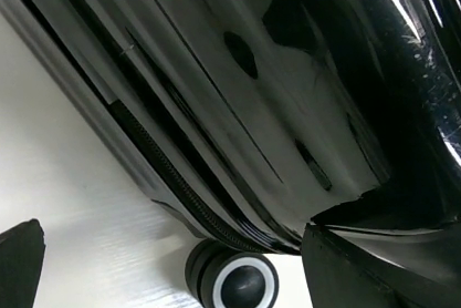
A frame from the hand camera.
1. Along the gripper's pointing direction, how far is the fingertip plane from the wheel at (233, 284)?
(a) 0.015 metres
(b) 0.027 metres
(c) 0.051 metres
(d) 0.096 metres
c
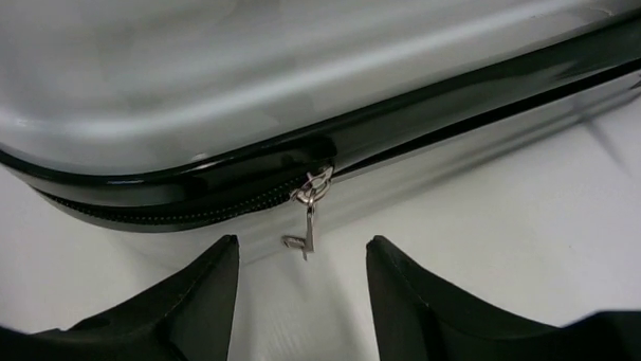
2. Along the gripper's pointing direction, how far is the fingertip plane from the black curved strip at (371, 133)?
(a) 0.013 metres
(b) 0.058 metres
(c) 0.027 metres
a
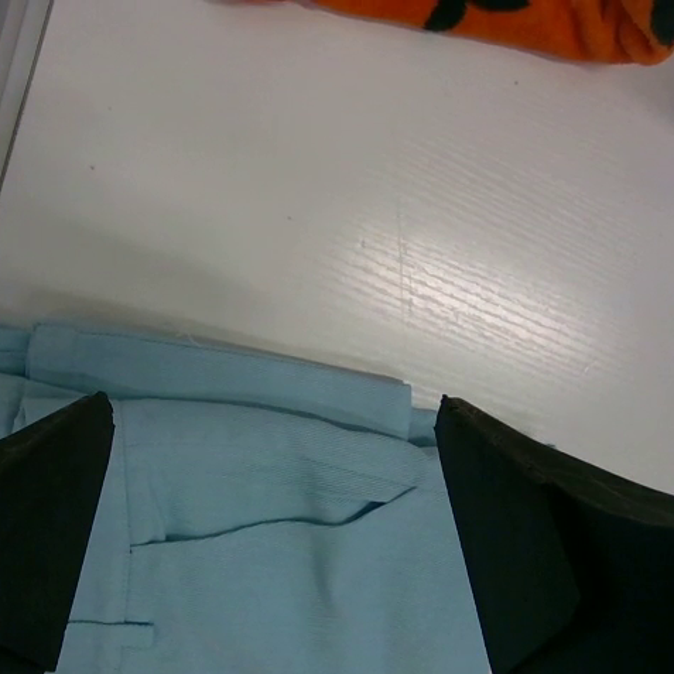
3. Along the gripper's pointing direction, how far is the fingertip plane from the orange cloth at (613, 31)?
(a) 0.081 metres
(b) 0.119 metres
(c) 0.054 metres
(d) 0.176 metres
d
